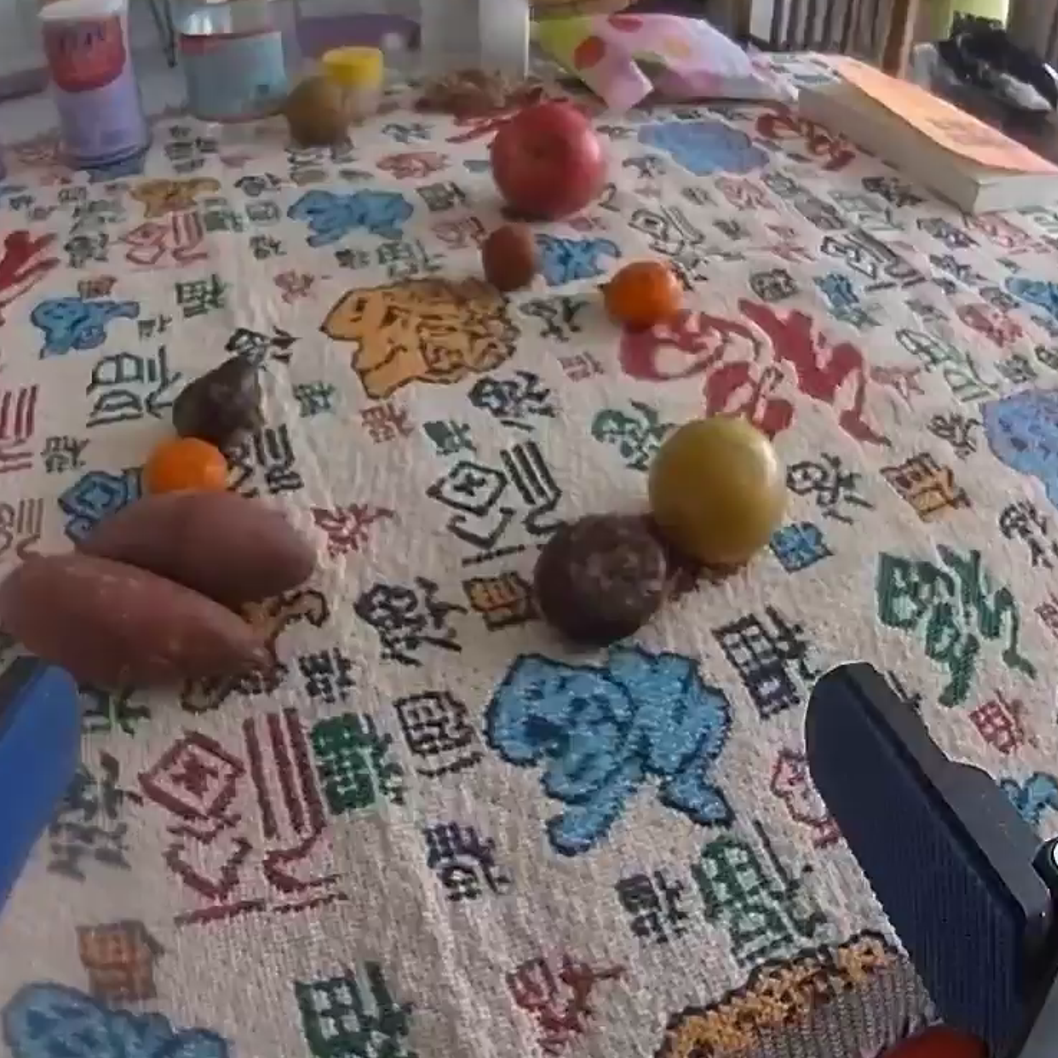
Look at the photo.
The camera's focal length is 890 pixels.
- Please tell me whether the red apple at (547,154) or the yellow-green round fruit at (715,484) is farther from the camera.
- I think the red apple.
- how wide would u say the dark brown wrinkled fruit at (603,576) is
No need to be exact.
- It's about 4 centimetres across.
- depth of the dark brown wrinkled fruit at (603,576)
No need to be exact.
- 28 centimetres.
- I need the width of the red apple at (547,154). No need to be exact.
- I'd say 6 centimetres.
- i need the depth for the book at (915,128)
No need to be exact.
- 57 centimetres or so.
